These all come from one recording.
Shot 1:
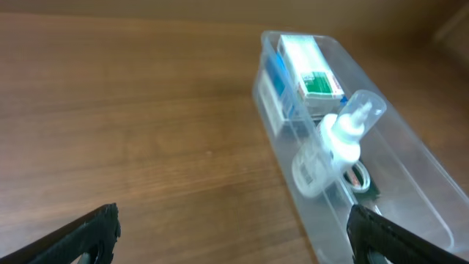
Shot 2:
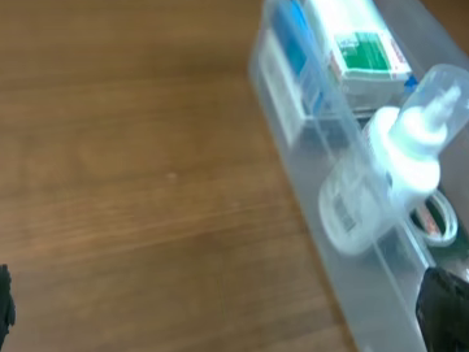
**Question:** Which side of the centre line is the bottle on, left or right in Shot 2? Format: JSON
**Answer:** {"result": "right"}

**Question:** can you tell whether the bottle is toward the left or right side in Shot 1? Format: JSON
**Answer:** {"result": "right"}

